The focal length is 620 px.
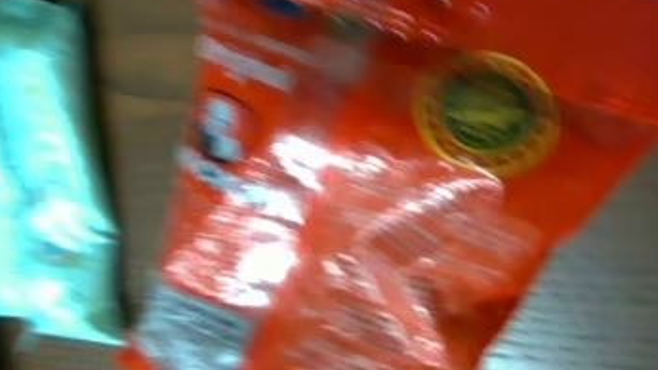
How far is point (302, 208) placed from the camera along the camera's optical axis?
148 mm

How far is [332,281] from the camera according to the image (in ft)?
0.502

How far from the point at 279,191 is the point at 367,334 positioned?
4.3cm

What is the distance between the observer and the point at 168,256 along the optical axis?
164 mm

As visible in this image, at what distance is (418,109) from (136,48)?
101mm

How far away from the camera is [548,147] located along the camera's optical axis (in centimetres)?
13.7

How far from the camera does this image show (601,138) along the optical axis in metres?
0.137

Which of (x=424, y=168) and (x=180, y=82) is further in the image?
(x=180, y=82)

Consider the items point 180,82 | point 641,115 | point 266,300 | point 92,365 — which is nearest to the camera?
point 641,115

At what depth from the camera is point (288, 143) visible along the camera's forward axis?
0.144 metres

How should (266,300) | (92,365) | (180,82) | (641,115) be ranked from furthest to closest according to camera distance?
(92,365) → (180,82) → (266,300) → (641,115)

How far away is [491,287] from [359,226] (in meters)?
0.034

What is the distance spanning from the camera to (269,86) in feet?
0.471

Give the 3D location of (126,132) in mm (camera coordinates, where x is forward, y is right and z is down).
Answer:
(203, -68, -18)

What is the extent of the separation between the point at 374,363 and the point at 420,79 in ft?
0.232

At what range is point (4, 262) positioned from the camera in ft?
0.690

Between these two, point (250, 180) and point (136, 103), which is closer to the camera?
point (250, 180)

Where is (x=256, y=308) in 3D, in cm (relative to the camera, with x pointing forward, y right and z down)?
(16.0, -1.9, 3.2)

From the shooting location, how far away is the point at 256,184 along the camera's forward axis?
5.85 inches

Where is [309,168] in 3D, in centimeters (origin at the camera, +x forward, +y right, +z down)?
(14.4, -0.5, -0.4)

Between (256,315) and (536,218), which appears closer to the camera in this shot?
(536,218)

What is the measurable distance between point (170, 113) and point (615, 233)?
129 mm

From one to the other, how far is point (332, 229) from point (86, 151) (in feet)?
0.318
